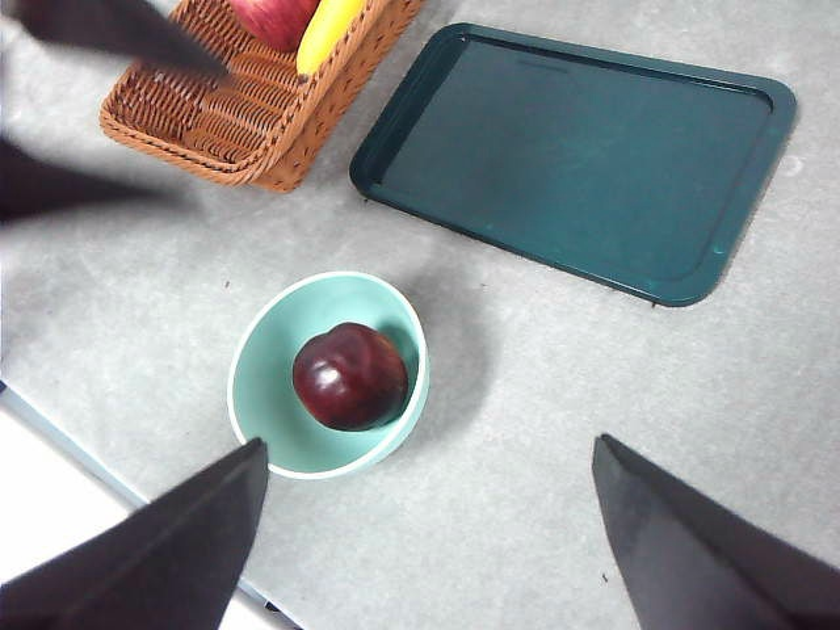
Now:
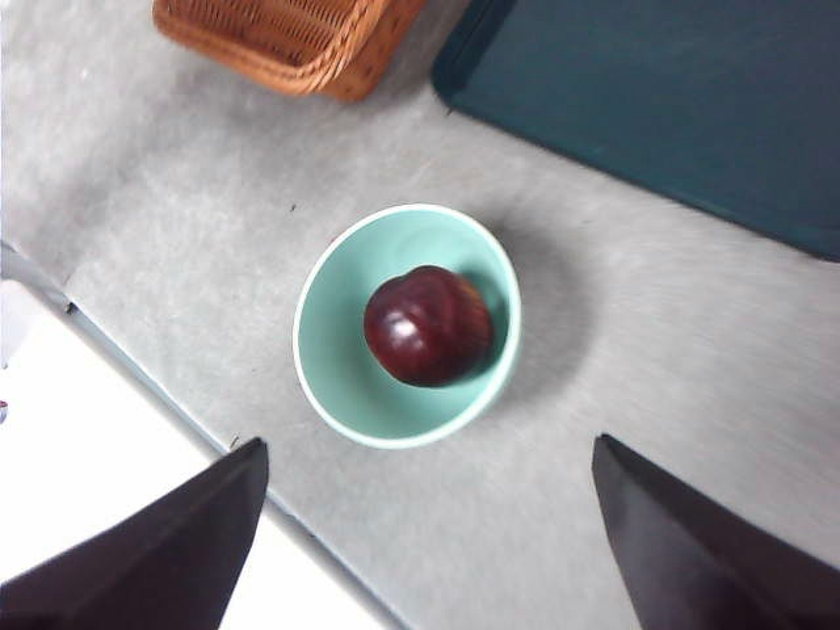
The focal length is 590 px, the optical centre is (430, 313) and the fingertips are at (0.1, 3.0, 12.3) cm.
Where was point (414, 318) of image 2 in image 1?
[337, 365]
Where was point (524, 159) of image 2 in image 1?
[430, 236]
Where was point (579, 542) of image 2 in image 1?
[487, 557]
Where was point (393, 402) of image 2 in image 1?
[319, 444]
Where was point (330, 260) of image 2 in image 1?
[261, 323]
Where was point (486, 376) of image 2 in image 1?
[401, 416]
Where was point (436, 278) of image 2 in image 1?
[356, 331]
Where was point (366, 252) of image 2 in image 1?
[294, 315]
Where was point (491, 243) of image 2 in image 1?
[403, 303]
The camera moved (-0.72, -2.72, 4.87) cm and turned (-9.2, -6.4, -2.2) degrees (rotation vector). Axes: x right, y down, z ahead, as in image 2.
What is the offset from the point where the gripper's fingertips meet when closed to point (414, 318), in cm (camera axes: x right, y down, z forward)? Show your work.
Match in image 1: (337, 365)
Lens distortion: small
With the camera's turn undone = (337, 365) rotated by (9.2, 6.4, 2.2) degrees = (404, 268)
Disparity in y = 268 - 318 = -50 px
Pixels from centre = 268 - 313 = -45 px
Depth = (focal length * move down - pixels from centre * move ahead) / disparity = (590 * (-2.72) - (-45) * 4.87) / (-50) = (-1604.8 - (-219.15)) / (-50) = -1385.65 / (-50) = 27.7 cm
Right of the camera = (x - centre x) * depth / focal length = (414 - 430) * 27.7 / 590 = -0.8 cm
Down from the camera = (y - centre y) * depth / focal length = (318 - 313) * 27.7 / 590 = 0.2 cm
From the fingertips = (right, down, depth) - fingertips = (-0.8, 0.2, 27.7) - (0.1, 3.0, 12.3) = (-0.9, -2.8, 15.4) cm
Would closing now pinch that exact spot? no
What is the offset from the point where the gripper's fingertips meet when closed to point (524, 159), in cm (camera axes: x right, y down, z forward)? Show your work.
Match in image 1: (430, 236)
Lens distortion: small
With the camera's turn undone = (430, 236) rotated by (9.2, 6.4, 2.2) degrees = (502, 137)
Disparity in x = 502 - 524 = -22 px
Pixels from centre = 502 - 430 = 72 px
Depth = (focal length * move right - pixels from centre * move ahead) / disparity = (590 * (-0.72) - 72 * 4.87) / (-22) = (-424.8 - 350.64) / (-22) = -775.44 / (-22) = 35.2 cm
Right of the camera = (x - centre x) * depth / focal length = (524 - 430) * 35.2 / 590 = 5.6 cm
Down from the camera = (y - centre y) * depth / focal length = (159 - 313) * 35.2 / 590 = -9.2 cm
From the fingertips = (right, down, depth) - fingertips = (5.6, -9.2, 35.2) - (0.1, 3.0, 12.3) = (5.5, -12.2, 22.9) cm
Would closing now pinch that exact spot? no
